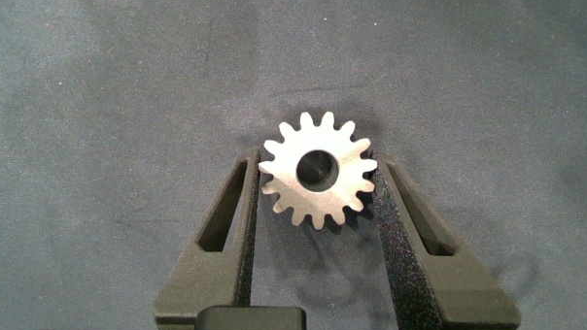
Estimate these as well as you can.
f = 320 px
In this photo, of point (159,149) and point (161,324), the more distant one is point (159,149).
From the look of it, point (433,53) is 13.4cm from the camera.
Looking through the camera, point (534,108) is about 13.7cm away.
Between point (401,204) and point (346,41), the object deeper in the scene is point (346,41).
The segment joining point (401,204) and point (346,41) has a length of 7.5cm.
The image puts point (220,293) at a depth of 6.6cm.
